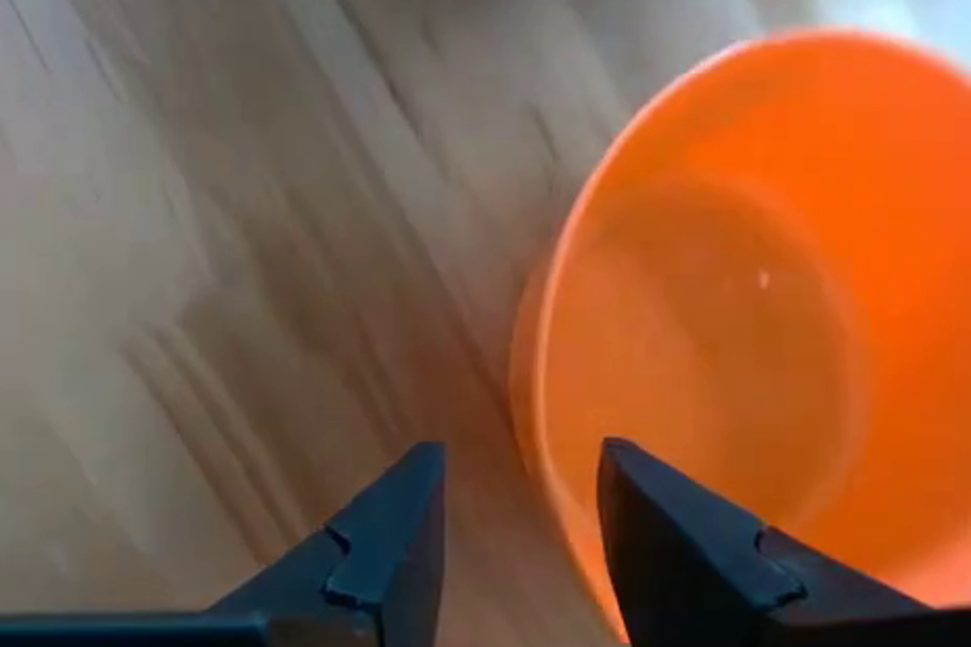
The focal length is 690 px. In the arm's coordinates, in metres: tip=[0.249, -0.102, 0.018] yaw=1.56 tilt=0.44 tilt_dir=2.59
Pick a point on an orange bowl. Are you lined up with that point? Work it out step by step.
Orange bowl: pixel (831, 306)
Spot straight below the gripper: (474, 447)
Offset right in the picture ≈ 0.088 m
Offset up in the picture ≈ 0.032 m
Picture right, in the arm's axes = (cos(yaw), sin(yaw)) = (cos(1.56), sin(1.56)) = (0.011, 1.000)
Picture up, in the arm's axes = (-sin(yaw), cos(yaw)) = (-1.000, 0.011)
Move = offset right × picture right + offset up × picture up = 0.088 × (0.011, 1.000) + 0.032 × (-1.000, 0.011) = (-0.031, 0.088) m
New position = tip + move = (0.249, -0.102) + (-0.031, 0.088) = (0.218, -0.014) m
Length of the move = √((-0.031)² + 0.088²) = 0.093 m
Lined up (within 0.02 m)? 0.093 ≥ 0.02, so no
